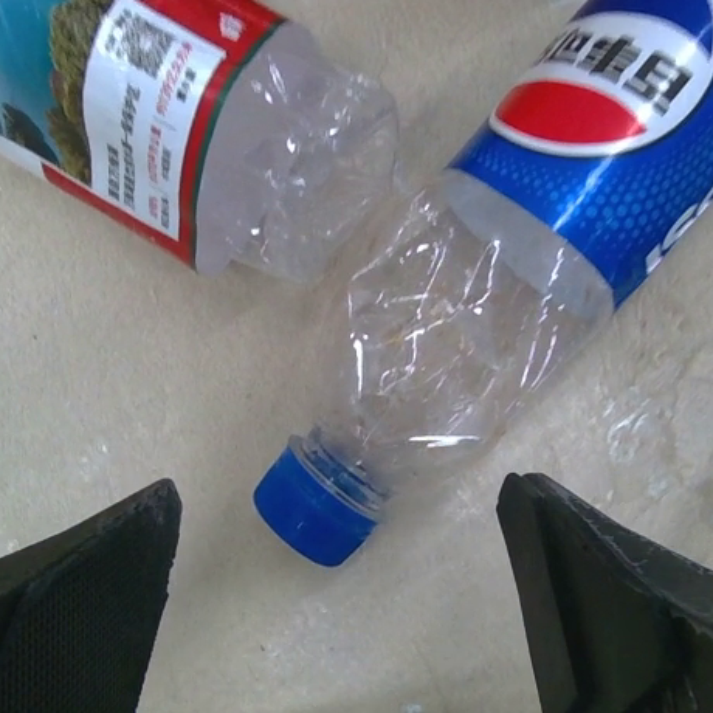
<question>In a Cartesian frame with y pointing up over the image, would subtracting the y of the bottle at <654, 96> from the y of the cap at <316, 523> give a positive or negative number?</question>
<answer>negative</answer>
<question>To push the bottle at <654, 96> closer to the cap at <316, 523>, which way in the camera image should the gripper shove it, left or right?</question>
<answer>left</answer>
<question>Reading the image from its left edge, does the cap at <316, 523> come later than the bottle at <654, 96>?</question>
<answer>no</answer>
